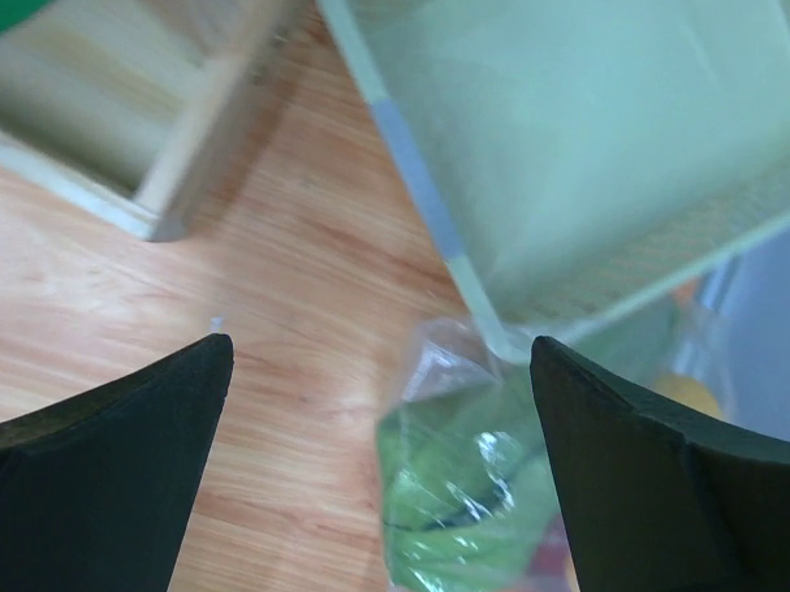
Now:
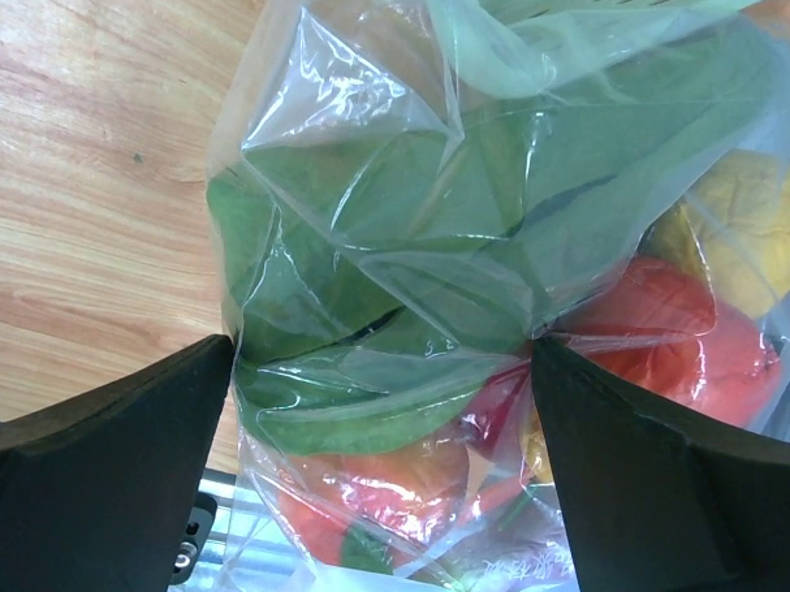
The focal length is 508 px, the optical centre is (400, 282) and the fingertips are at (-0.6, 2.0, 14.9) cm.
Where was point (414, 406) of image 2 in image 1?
[494, 550]
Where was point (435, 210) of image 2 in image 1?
[491, 420]
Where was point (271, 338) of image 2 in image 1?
[406, 515]
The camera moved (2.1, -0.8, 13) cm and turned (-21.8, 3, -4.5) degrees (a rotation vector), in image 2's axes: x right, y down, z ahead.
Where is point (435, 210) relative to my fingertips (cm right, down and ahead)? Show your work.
In image 1: (491, 420)
Lens distortion: small
Without the rotation = (491, 420) rotated by (21.8, -3, 4.5) degrees = (458, 228)
Parallax in x = 458 - 435 = 23 px
Pixels from centre = 458 - 400 = 58 px
Depth = (focal length * move right - pixels from centre * move ahead) / parallax = (508 * 2.1 - 58 * 13) / 23 = (1066.8 - 754) / 23 = 312.8 / 23 = 13.6 cm
Right of the camera = (x - centre x) * depth / focal length = (435 - 400) * 13.6 / 508 = 0.9 cm
Down from the camera = (y - centre y) * depth / focal length = (210 - 282) * 13.6 / 508 = -1.9 cm
Offset = (right, down, depth) - fingertips = (0.9, -1.9, 13.6) - (-0.6, 2.0, 14.9) = (1.5, -3.9, -1.3) cm
Between the fingers? no
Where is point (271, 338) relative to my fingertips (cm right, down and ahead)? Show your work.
In image 1: (406, 515)
Lens distortion: small
Without the rotation = (406, 515) rotated by (21.8, -3, 4.5) degrees = (370, 306)
Parallax in x = 370 - 271 = 99 px
Pixels from centre = 370 - 400 = -30 px
Depth = (focal length * move right - pixels from centre * move ahead) / parallax = (508 * 2.1 - (-30) * 13) / 99 = (1066.8 - (-390)) / 99 = 1456.8 / 99 = 14.7 cm
Right of the camera = (x - centre x) * depth / focal length = (271 - 400) * 14.7 / 508 = -3.7 cm
Down from the camera = (y - centre y) * depth / focal length = (338 - 282) * 14.7 / 508 = 1.6 cm
Offset = (right, down, depth) - fingertips = (-3.7, 1.6, 14.7) - (-0.6, 2.0, 14.9) = (-3.1, -0.4, -0.2) cm
Between the fingers? maybe
